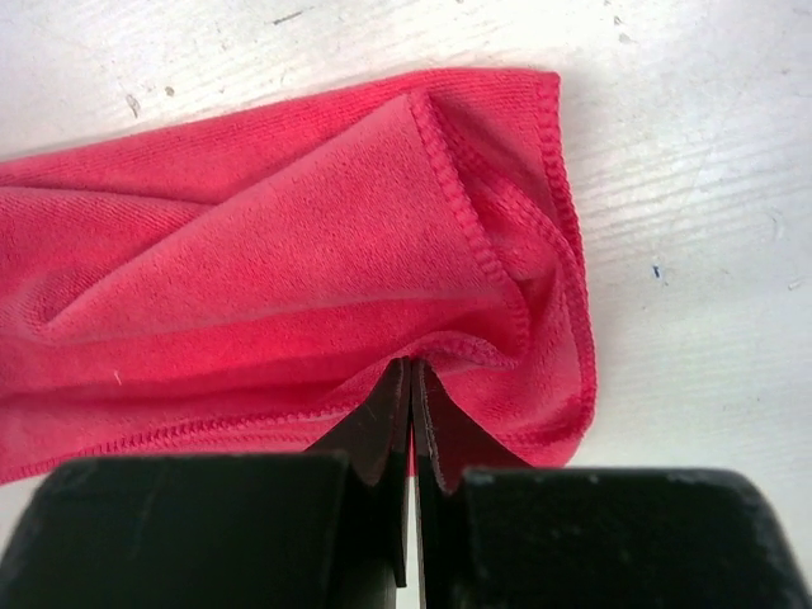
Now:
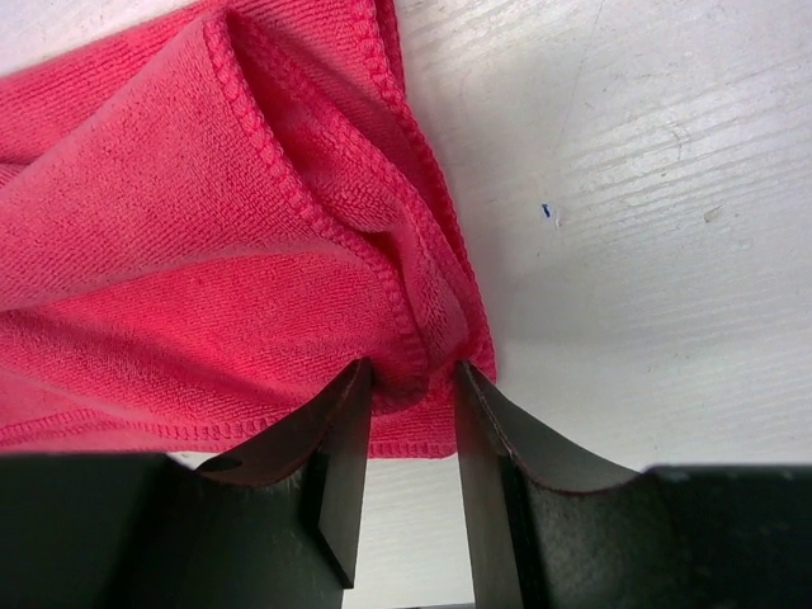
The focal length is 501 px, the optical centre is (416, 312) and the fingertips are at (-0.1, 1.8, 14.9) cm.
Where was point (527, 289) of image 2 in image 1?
[630, 337]
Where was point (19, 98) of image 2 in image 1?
[203, 144]
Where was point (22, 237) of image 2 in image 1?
[212, 271]
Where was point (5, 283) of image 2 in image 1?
[181, 309]
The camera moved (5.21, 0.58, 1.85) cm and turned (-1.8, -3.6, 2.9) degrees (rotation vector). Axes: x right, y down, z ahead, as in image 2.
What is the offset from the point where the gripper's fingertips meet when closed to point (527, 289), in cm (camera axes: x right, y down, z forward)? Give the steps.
Match in image 1: (630, 337)
Lens distortion: small
Corrected for the turn = (630, 337) rotated by (1.8, 3.6, -2.9) degrees = (669, 310)
Parallax in x = 669 - 527 = 142 px
Pixels from centre = 669 - 416 = 253 px
Depth = (focal length * move right - pixels from centre * move ahead) / parallax = (501 * 5.21 - 253 * 1.85) / 142 = (2610.21 - 468.05) / 142 = 2142.16 / 142 = 15.1 cm
Right of the camera = (x - centre x) * depth / focal length = (527 - 416) * 15.1 / 501 = 3.3 cm
Down from the camera = (y - centre y) * depth / focal length = (289 - 312) * 15.1 / 501 = -0.7 cm
From the fingertips = (right, down, depth) - fingertips = (3.3, -0.7, 15.1) - (-0.1, 1.8, 14.9) = (3.4, -2.5, 0.2) cm
Is that point where the fingertips would close? no
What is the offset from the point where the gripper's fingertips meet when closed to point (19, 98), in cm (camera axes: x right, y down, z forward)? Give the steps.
Match in image 1: (203, 144)
Lens distortion: small
Corrected for the turn = (203, 144) rotated by (1.8, 3.6, -2.9) degrees = (229, 141)
Parallax in x = 229 - 19 = 210 px
Pixels from centre = 229 - 416 = -187 px
Depth = (focal length * move right - pixels from centre * move ahead) / parallax = (501 * 5.21 - (-187) * 1.85) / 210 = (2610.21 - (-345.95)) / 210 = 2956.16 / 210 = 14.1 cm
Right of the camera = (x - centre x) * depth / focal length = (19 - 416) * 14.1 / 501 = -11.2 cm
Down from the camera = (y - centre y) * depth / focal length = (98 - 312) * 14.1 / 501 = -6.0 cm
From the fingertips = (right, down, depth) - fingertips = (-11.2, -6.0, 14.1) - (-0.1, 1.8, 14.9) = (-11.1, -7.8, -0.8) cm
Is that point where the fingertips would close? no
